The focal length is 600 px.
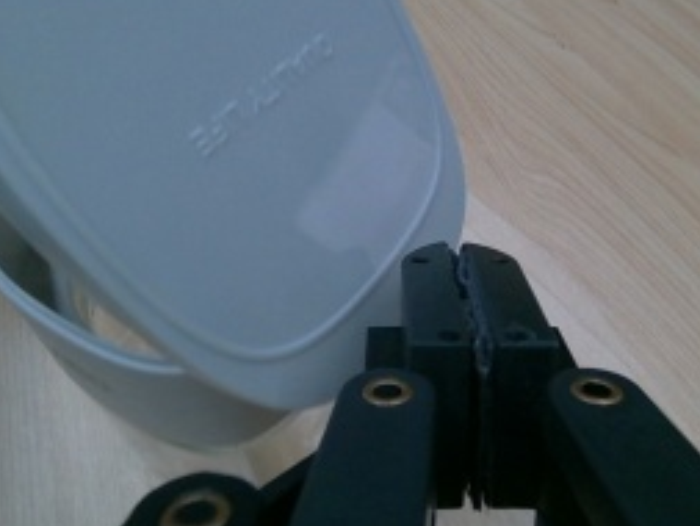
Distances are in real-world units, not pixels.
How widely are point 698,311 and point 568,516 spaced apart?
0.206 meters

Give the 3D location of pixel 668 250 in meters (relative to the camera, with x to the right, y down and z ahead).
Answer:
(0.141, -0.005, 0.255)

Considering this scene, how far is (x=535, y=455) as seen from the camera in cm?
7.6

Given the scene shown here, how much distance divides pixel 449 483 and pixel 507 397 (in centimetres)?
1.4

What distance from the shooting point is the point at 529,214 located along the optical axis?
0.270 meters

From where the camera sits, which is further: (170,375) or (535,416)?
(170,375)

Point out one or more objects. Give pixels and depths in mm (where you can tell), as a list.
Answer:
- lid [192, 128]
- container [120, 377]: 121 mm

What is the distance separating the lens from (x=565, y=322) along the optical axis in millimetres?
235

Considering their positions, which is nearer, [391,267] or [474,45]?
[391,267]

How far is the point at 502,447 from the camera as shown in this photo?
0.077 meters

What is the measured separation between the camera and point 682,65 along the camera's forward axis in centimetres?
33.8

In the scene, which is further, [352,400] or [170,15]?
[170,15]

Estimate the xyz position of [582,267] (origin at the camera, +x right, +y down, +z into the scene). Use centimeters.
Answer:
(10.0, 0.2, 25.1)

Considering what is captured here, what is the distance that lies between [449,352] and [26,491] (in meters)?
0.182

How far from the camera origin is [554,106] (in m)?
0.316

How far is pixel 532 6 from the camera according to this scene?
377mm

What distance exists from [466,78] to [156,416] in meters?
0.265

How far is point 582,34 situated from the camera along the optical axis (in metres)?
0.358
